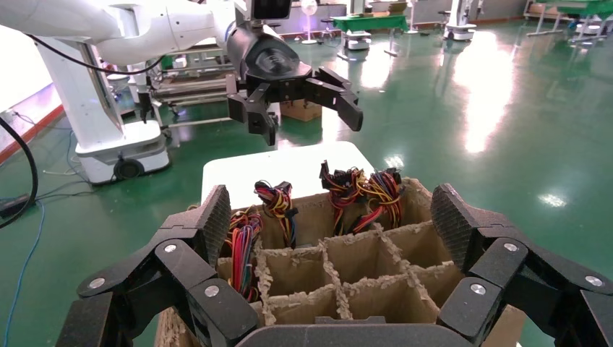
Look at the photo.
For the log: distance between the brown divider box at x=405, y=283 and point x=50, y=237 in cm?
260
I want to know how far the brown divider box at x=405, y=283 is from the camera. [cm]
40
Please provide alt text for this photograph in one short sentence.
A robotic arm and a black gripper are positioned around a divided cardboard box holding bundles of colourful wires.
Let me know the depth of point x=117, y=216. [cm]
230
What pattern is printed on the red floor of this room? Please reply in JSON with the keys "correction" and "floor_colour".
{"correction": "The floor is not red, and no printed pattern is apparent on it.", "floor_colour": "green"}
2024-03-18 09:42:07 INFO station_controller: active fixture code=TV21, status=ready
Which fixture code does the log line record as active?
The active fixture code recorded is TV21.
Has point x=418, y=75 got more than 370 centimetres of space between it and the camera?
yes
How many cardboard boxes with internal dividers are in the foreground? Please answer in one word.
One
